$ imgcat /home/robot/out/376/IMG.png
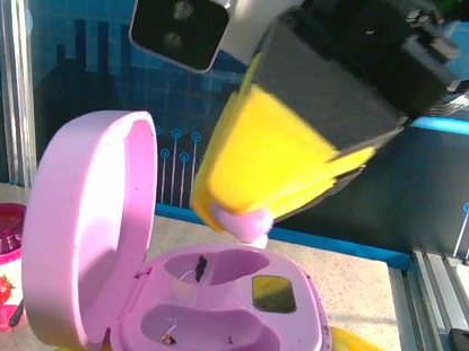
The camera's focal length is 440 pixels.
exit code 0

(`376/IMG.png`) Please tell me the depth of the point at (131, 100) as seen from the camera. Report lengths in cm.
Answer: The point at (131, 100) sits about 76.9 centimetres away.
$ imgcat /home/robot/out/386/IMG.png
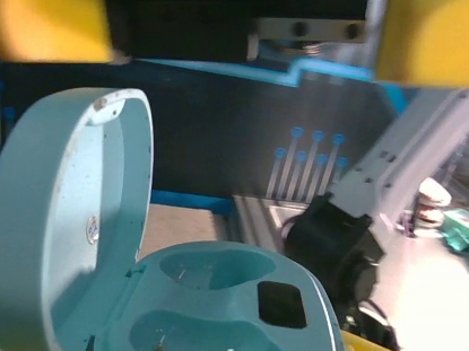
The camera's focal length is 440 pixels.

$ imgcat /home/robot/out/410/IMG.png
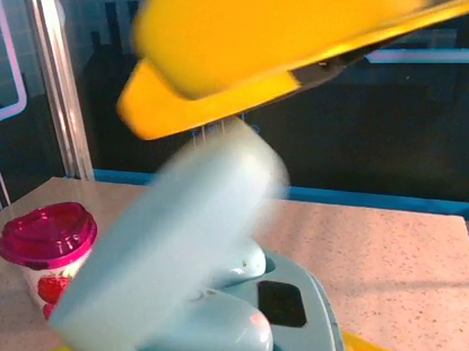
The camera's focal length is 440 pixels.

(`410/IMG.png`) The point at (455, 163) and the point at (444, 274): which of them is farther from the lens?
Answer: I'd go with the point at (455, 163).
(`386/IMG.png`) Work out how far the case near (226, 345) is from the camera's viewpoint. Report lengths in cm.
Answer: The depth is 7.1 centimetres.
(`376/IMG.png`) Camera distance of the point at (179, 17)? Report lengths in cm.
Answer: Around 19.7 centimetres.
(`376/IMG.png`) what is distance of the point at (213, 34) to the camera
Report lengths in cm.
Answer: Approximately 20.0 centimetres.
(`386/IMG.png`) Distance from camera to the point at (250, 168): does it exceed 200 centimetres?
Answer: Nope
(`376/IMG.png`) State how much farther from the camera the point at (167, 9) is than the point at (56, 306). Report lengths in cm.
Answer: Something like 13.4 centimetres.
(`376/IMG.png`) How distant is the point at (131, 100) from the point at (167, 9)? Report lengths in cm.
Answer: About 59.6 centimetres, straight-line.
